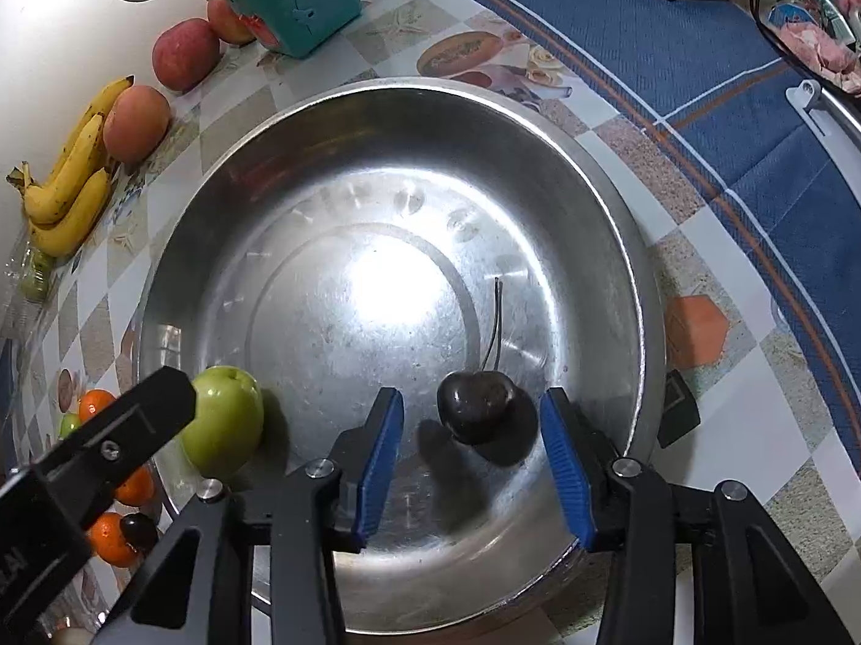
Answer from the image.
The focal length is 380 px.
Prompt: Compared with the dark cherry at [471, 401], which side edge of the frame is the green fruit at [223, 434] farther from, right or left?
Response: right

Prompt: Would choosing the green fruit at [223, 434] be an error if the request was for whichever of the green fruit at [223, 434] and the dark cherry at [471, 401] is further right in the image?
Response: yes

